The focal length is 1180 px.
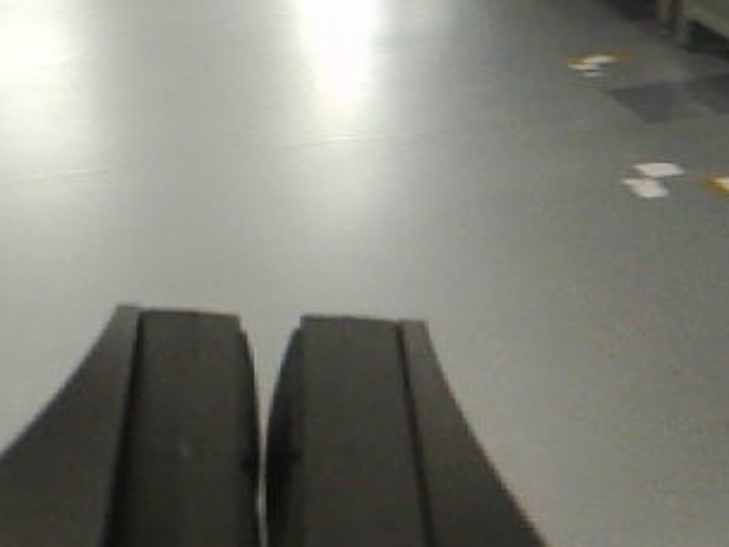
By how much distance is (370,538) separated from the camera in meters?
0.091

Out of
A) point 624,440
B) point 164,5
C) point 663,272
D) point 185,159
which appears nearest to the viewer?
point 624,440

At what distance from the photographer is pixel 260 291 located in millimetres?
1784

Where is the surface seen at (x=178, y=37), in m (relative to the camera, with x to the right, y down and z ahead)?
(-0.420, -0.536, 2.632)

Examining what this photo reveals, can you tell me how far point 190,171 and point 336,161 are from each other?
26.4cm

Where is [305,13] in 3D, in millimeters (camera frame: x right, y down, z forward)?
(-135, -614, 2757)

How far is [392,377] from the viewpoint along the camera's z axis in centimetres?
11.1

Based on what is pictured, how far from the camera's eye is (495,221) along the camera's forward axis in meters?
1.972

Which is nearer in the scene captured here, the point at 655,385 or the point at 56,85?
the point at 655,385

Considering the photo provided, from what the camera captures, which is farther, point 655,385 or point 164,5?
point 164,5

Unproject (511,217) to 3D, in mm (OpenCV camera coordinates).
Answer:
(241, -95, 1989)

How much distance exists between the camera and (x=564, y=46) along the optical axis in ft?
8.519

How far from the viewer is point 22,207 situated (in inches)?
77.71

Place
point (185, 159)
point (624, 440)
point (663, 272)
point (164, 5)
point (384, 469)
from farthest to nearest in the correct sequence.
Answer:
point (164, 5) > point (185, 159) > point (663, 272) > point (624, 440) > point (384, 469)

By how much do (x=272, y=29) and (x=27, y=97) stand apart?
24.20 inches

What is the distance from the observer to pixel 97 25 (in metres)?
2.687

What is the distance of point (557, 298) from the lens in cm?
179.5

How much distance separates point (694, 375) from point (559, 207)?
1.463ft

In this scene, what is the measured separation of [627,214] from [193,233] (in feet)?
2.333

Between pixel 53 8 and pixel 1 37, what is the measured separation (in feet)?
0.669

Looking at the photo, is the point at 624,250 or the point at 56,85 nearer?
the point at 624,250

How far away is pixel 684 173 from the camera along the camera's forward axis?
6.963 ft

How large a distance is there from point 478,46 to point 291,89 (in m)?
0.460
